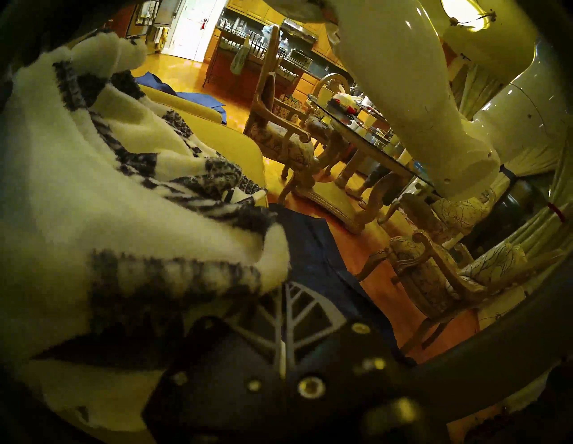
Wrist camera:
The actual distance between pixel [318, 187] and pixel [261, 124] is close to 0.8 m.
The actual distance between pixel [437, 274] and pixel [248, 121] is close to 1.4 m.
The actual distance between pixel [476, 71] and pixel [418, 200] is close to 2.5 m.
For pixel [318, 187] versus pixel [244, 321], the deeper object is pixel [318, 187].
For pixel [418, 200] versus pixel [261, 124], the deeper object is pixel [418, 200].
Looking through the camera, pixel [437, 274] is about 1.0 m away.
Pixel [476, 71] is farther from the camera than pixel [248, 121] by 1.0 m.
